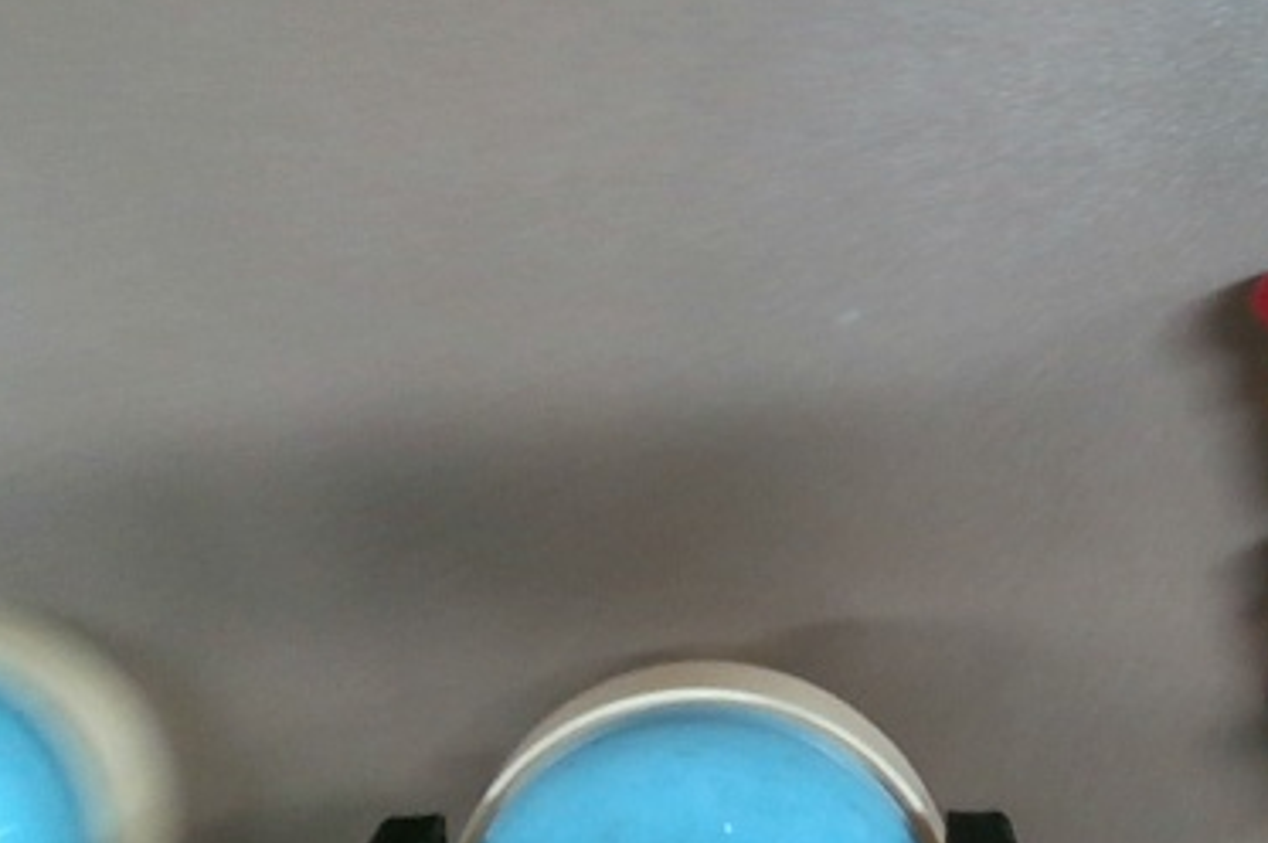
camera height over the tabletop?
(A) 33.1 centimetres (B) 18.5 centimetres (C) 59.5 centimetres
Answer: (B)
